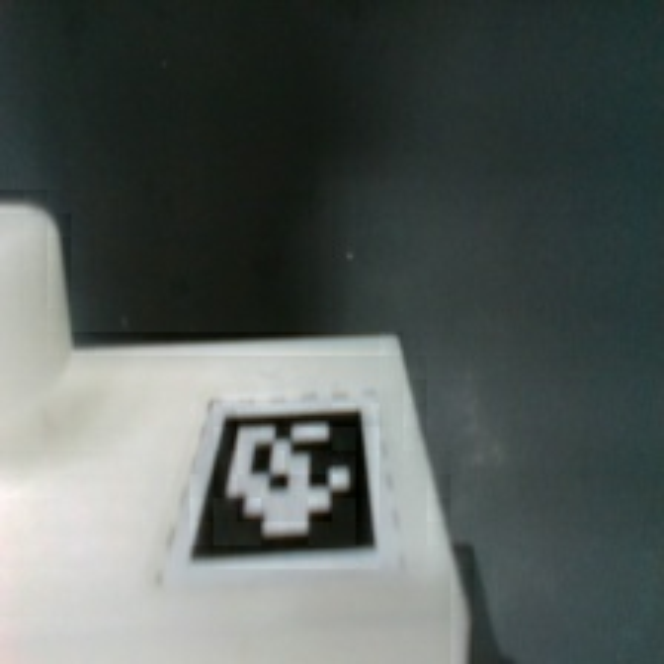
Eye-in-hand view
front-most of the spot at (x=389, y=134), the spot at (x=511, y=543) = The spot at (x=389, y=134)
the spot at (x=416, y=268) depth from viewpoint = 13.2 centimeters
distance the spot at (x=428, y=96) to the spot at (x=449, y=333) = 3.9 centimeters
the spot at (x=449, y=333) camera range = 13.6 centimeters
